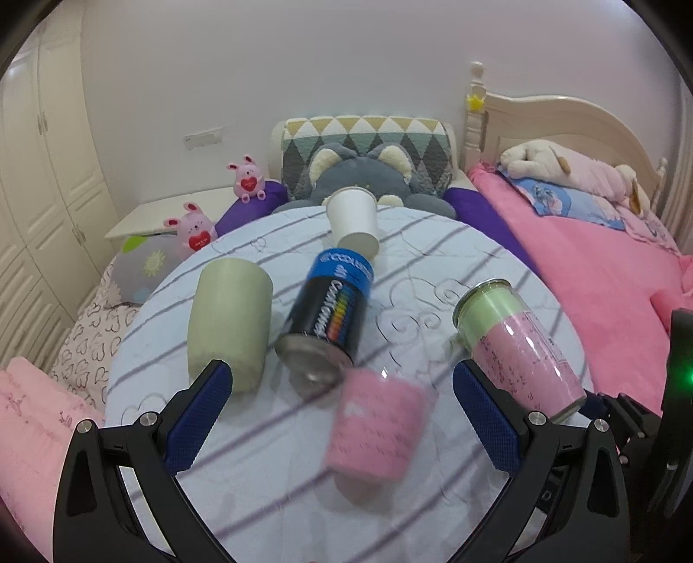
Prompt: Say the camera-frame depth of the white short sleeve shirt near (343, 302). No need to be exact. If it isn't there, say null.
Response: null

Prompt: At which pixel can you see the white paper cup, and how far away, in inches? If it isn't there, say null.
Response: (353, 221), 12 inches

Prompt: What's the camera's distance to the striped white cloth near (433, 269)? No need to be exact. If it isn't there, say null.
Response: 12 inches.

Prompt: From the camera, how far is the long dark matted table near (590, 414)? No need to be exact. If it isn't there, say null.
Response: null

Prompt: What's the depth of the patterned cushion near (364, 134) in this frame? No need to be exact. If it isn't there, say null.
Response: 35 inches.

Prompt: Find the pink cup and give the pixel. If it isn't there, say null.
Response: (377, 425)

